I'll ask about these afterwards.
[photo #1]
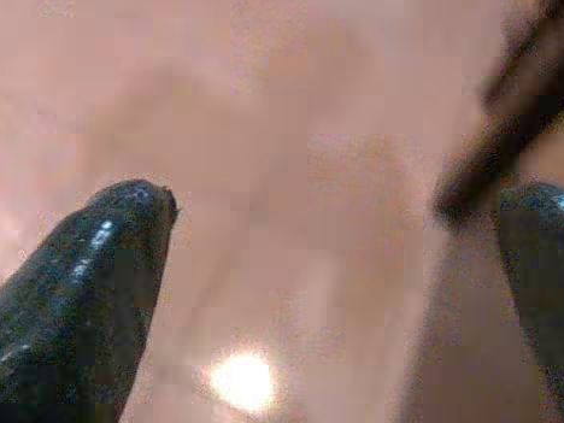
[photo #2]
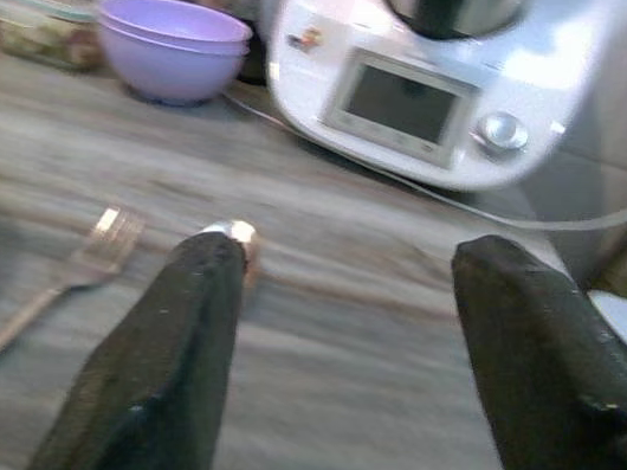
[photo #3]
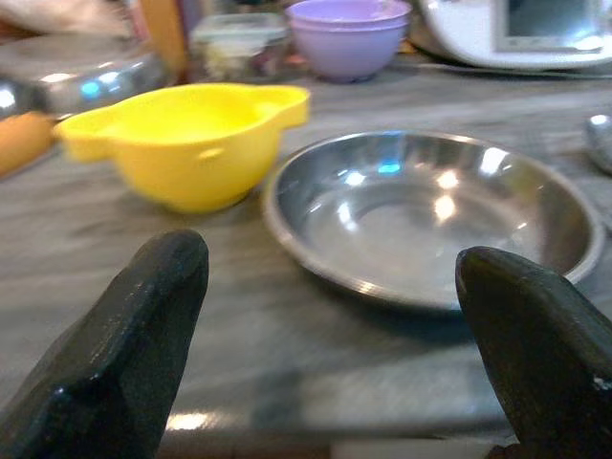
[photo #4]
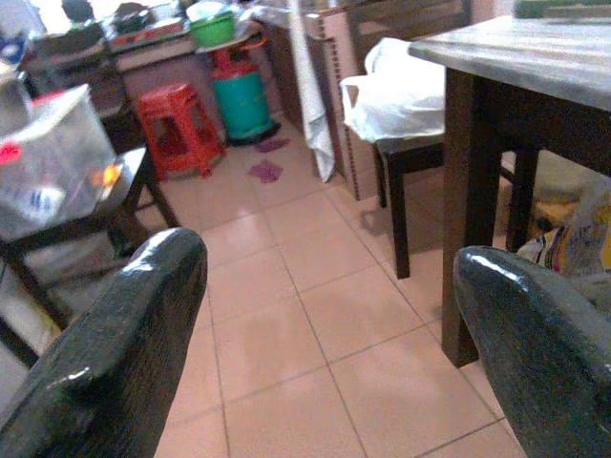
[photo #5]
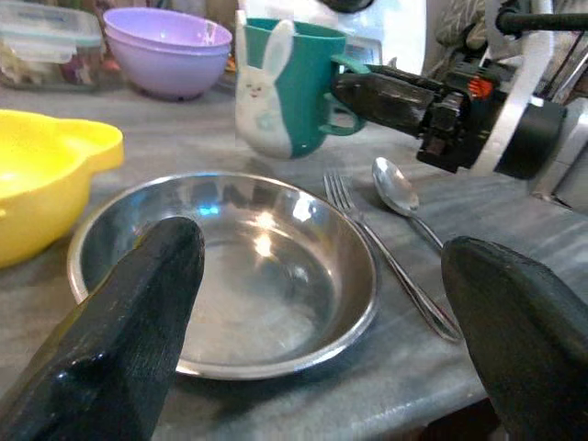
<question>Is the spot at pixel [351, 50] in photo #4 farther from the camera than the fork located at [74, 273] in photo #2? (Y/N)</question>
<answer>Y</answer>
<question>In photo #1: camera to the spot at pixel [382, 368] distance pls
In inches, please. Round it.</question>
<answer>~30 in</answer>
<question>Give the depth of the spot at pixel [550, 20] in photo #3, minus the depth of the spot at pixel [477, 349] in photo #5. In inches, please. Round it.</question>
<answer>15 in</answer>
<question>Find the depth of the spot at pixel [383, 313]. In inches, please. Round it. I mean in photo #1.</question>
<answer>~32 in</answer>
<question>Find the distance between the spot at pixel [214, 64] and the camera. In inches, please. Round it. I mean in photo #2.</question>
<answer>~18 in</answer>
